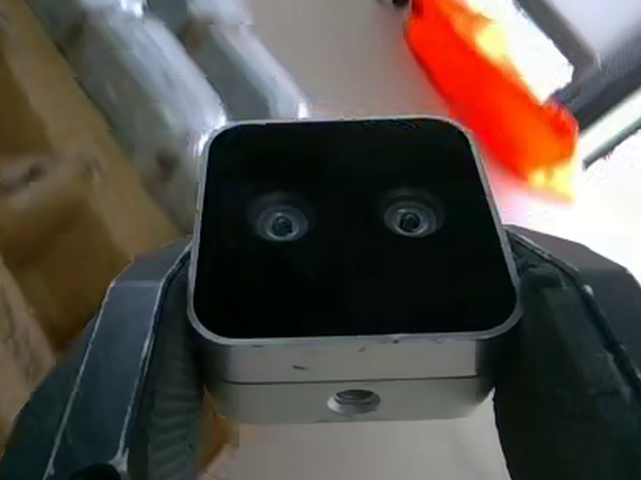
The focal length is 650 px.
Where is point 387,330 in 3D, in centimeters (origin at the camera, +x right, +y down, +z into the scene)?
(0.8, 1.1, 8.1)

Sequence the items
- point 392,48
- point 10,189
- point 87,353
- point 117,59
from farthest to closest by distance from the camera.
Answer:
point 392,48 → point 117,59 → point 10,189 → point 87,353

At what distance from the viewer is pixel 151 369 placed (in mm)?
67

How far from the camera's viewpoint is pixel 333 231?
0.090 meters

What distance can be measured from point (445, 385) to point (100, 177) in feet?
0.311

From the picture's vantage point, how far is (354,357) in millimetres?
83

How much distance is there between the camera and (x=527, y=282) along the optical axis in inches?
3.26

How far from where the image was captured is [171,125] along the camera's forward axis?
0.162 m

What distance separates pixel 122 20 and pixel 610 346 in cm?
15.6

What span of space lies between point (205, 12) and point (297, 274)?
5.95 inches

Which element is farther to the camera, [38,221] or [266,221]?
[38,221]

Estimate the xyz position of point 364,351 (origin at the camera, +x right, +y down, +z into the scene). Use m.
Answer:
(0.005, 0.014, 0.082)

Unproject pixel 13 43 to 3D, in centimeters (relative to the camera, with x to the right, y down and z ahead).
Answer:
(-7.7, -5.0, 15.8)

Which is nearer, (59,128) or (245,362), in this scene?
(245,362)

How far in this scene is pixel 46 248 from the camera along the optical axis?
145 millimetres

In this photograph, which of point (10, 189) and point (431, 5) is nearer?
point (10, 189)

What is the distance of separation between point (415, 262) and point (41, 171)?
0.090m

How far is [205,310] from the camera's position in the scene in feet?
0.272

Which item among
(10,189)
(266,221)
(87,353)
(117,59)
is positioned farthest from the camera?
(117,59)

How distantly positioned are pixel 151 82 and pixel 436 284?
4.39 inches

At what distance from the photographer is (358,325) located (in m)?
0.082

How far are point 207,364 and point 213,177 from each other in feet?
0.092

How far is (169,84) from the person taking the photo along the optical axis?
0.170m
